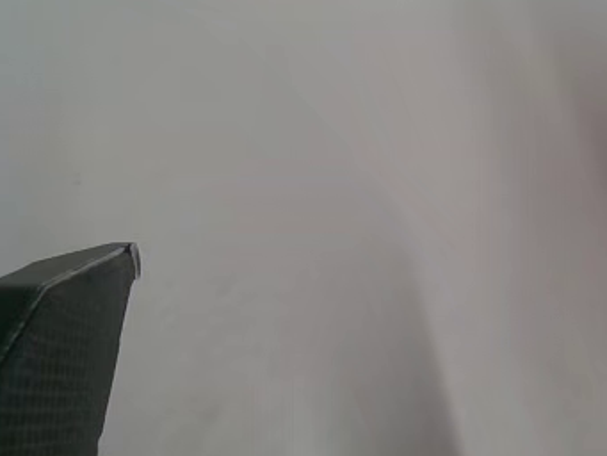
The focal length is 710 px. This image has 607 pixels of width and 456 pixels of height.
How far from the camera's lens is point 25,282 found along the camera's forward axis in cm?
7.6

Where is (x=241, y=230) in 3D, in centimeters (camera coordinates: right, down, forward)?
(-1.3, 0.1, 14.4)

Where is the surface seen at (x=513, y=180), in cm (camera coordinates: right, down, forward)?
(5.3, -1.2, 17.6)

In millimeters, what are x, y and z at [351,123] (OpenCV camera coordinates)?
(12, -25, 172)

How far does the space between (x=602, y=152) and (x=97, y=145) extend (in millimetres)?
135

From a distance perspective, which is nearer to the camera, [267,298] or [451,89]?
[267,298]

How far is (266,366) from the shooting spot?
0.421 feet

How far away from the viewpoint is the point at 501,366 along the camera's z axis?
142mm

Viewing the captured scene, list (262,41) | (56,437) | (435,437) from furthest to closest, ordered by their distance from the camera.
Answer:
1. (262,41)
2. (435,437)
3. (56,437)

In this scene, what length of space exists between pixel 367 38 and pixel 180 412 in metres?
0.12

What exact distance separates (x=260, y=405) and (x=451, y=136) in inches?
3.57

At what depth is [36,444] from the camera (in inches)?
2.72

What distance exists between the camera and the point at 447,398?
13.4cm

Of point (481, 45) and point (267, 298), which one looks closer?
point (267, 298)

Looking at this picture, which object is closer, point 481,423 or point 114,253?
point 114,253

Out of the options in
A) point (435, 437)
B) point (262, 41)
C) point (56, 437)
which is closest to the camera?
point (56, 437)

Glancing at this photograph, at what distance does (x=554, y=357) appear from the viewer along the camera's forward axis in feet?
0.48

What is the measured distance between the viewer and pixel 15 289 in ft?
0.24

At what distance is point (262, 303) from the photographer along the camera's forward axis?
5.34 inches

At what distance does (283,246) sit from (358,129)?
1.66 inches

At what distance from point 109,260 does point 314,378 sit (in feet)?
0.17

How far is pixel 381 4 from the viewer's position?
202 millimetres

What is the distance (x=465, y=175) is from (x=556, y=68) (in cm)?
6.3
